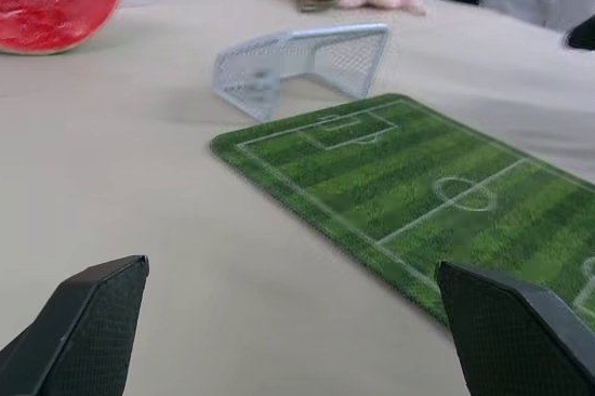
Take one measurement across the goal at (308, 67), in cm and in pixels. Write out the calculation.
Real size: about 12.5 cm
Opposite edges: (214, 89), (383, 50)
Apparent size = sqrt((383 - 214)^2 + (89 - 50)^2) = 173 px
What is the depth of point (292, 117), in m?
0.29
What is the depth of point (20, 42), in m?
0.31
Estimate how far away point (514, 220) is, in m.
0.22
